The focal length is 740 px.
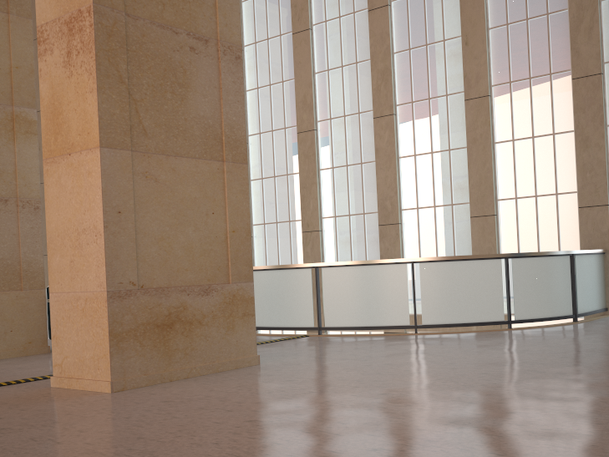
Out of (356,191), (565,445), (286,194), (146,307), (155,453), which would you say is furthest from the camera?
(286,194)

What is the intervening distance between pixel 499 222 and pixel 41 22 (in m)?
14.1

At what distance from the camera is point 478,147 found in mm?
21805

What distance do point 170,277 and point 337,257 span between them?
1401 cm

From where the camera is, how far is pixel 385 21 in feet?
78.7

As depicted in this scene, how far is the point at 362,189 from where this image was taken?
80.7ft

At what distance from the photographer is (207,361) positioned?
39.5ft

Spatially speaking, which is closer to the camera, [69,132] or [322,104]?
[69,132]

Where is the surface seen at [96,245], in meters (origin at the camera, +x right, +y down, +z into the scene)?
(-3.00, 0.25, 10.84)

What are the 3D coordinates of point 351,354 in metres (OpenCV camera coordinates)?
(0.87, 2.35, 13.64)

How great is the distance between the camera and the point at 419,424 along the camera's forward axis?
289 inches

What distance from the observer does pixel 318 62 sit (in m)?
25.9

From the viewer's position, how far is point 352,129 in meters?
24.9

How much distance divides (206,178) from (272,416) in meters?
5.24

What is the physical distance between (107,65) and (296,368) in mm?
5511

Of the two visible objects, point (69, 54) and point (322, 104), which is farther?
point (322, 104)

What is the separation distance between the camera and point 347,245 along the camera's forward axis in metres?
25.0

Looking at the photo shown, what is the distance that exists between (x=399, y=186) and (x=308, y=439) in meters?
17.3

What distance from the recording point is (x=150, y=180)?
37.7ft

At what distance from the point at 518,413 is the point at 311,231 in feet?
60.5

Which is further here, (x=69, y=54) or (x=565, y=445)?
(x=69, y=54)

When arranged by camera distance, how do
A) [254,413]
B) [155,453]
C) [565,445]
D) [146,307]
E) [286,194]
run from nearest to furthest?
[565,445] → [155,453] → [254,413] → [146,307] → [286,194]

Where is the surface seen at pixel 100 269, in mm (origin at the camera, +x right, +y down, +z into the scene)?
(-2929, 595, 10773)
